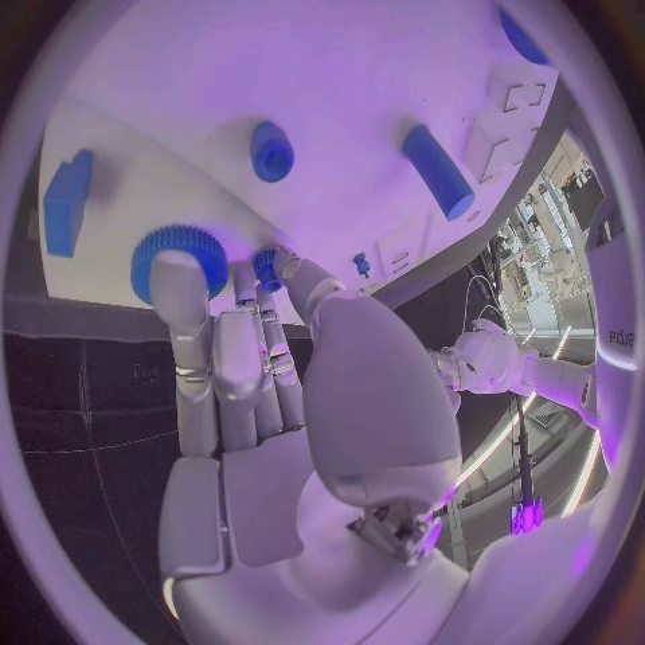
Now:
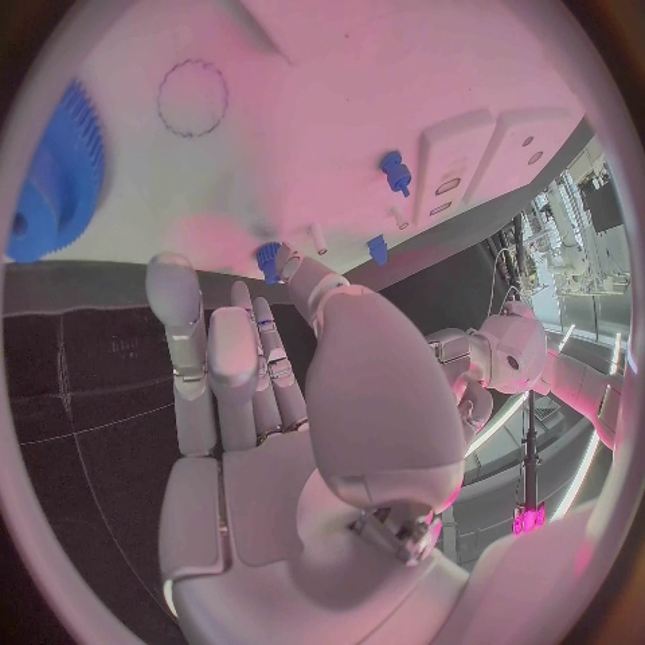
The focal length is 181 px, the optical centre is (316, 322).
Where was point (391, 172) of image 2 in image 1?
[358, 265]
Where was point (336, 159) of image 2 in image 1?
[328, 264]
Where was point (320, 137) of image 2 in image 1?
[319, 259]
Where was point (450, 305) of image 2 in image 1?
[436, 330]
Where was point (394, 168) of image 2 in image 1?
[360, 263]
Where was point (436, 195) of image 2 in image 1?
[394, 263]
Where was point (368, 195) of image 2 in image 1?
[348, 273]
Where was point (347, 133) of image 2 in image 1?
[332, 255]
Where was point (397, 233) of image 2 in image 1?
[373, 285]
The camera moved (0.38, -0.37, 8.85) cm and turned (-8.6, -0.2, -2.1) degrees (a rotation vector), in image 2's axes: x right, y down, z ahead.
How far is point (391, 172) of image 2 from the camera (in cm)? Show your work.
In image 1: (358, 265)
Lens distortion: too large to triangulate
Depth ≈ 8.5 cm
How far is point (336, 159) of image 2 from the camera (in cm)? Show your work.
In image 1: (328, 264)
Lens distortion: too large to triangulate
Depth ≈ 7.8 cm
